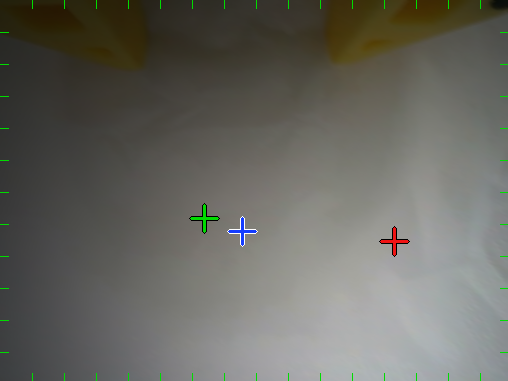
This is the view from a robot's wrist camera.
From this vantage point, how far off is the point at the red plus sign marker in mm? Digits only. 96
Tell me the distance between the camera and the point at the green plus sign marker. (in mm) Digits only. 93
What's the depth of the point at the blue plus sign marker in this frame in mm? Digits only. 94
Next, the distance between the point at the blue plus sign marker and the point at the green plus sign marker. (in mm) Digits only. 10
